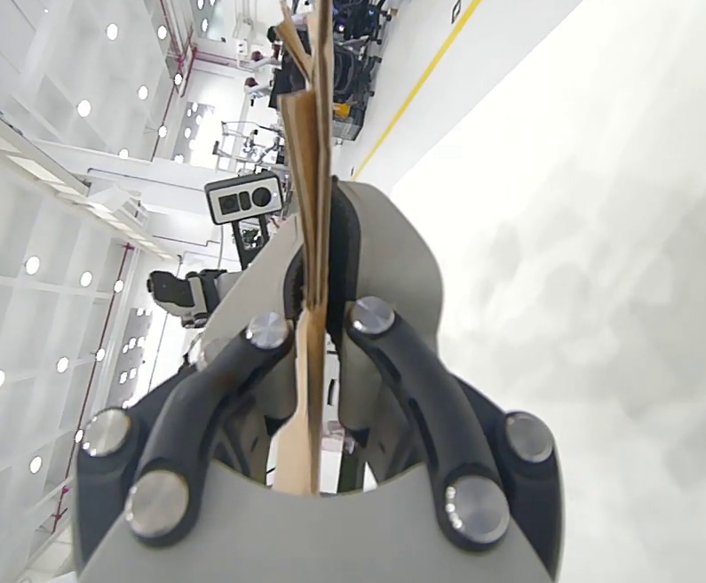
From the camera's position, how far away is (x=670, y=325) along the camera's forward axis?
0.791 ft

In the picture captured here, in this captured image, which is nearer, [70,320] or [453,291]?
[453,291]

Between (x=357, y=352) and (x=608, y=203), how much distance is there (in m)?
0.275

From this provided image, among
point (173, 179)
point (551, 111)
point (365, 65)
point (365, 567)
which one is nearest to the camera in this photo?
point (365, 567)

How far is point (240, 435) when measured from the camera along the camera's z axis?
0.081 metres

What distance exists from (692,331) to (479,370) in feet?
0.743

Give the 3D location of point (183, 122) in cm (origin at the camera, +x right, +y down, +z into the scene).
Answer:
(-269.3, -260.3, 612.9)

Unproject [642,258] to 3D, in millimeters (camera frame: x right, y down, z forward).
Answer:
(176, -19, 260)

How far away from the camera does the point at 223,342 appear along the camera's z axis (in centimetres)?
8.9

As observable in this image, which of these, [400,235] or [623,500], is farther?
[623,500]

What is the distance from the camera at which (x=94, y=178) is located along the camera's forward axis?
184.30 inches

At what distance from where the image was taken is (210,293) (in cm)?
30.1

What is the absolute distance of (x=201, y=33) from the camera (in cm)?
610.5

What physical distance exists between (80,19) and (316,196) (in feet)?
20.253

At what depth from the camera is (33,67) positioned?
3480 millimetres

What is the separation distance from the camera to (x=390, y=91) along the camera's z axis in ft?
10.203

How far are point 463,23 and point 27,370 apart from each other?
612.1 cm

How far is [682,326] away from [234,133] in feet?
20.929

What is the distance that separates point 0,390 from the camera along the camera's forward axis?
15.530ft

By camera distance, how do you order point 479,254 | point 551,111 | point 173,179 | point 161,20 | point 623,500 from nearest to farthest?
1. point 623,500
2. point 551,111
3. point 479,254
4. point 173,179
5. point 161,20

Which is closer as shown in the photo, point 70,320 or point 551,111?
point 551,111

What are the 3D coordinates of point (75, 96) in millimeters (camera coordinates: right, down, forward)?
(-3379, -2301, 4546)

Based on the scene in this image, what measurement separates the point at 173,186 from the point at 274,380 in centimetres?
526.5
